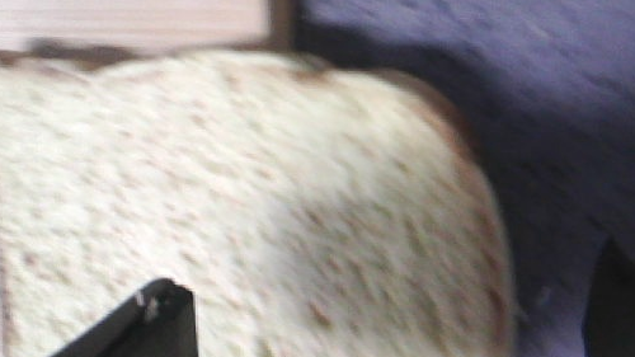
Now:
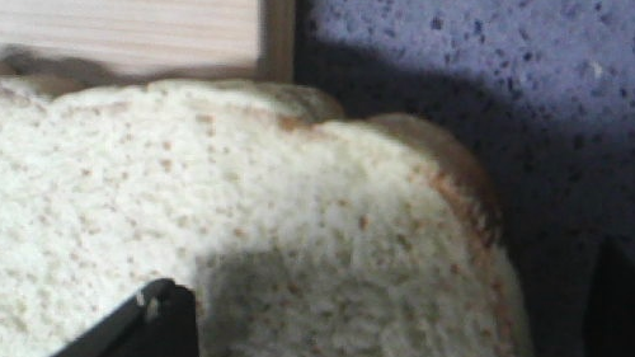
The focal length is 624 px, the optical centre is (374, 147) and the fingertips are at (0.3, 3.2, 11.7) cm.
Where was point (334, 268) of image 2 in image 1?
[346, 195]
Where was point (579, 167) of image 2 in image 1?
[532, 113]
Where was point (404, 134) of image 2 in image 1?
[395, 80]
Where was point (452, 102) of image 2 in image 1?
[429, 70]
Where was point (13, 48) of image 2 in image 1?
[43, 41]
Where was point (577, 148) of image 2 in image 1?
[529, 98]
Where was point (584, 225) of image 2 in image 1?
[540, 161]
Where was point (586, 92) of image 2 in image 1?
[533, 52]
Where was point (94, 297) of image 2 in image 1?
[135, 244]
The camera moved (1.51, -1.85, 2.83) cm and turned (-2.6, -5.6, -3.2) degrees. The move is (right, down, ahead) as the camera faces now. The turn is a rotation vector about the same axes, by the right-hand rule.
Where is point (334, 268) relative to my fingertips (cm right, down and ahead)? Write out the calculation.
Same point in image 1: (346, 195)
Lens distortion: small
Corrected for the turn = (346, 195) rotated by (2.6, 5.6, 3.2) degrees = (405, 167)
Parallax in y = 167 - 268 = -101 px
Pixels from centre = 167 - 147 = 20 px
Depth = (focal length × move down - pixels from centre × move ahead) / parallax = (624 × (-1.85) - 20 × 2.83) / (-101) = (-1154.4 - 56.6) / (-101) = -1211 / (-101) = 12.0 cm
Right of the camera = (x - centre x) × depth / focal length = (334 - 374) × 12.0 / 624 = -0.8 cm
Down from the camera = (y - centre y) × depth / focal length = (268 - 147) × 12.0 / 624 = 2.3 cm
From the fingertips = (right, down, depth) - fingertips = (-0.8, 2.3, 12.0) - (0.3, 3.2, 11.7) = (-1.1, -0.9, 0.3) cm
Would the fingertips close on that exact spot? maybe
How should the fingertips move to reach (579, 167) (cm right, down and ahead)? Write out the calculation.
Same point in image 1: (532, 113)
Lens distortion: small
Corrected for the turn = (532, 113) rotated by (2.6, 5.6, 3.2) degrees = (602, 94)
Parallax in y = 94 - 167 = -73 px
Pixels from centre = 94 - 147 = -53 px
Depth = (focal length × move down - pixels from centre × move ahead) / parallax = (624 × (-1.85) - (-53) × 2.83) / (-73) = (-1154.4 - (-149.99)) / (-73) = -1004.41 / (-73) = 13.8 cm
Right of the camera = (x - centre x) × depth / focal length = (579 - 374) × 13.8 / 624 = 4.5 cm
Down from the camera = (y - centre y) × depth / focal length = (167 - 147) × 13.8 / 624 = 0.4 cm
From the fingertips = (right, down, depth) - fingertips = (4.5, 0.4, 13.8) - (0.3, 3.2, 11.7) = (4.2, -2.8, 2.1) cm
Would the fingertips close on that exact spot? no
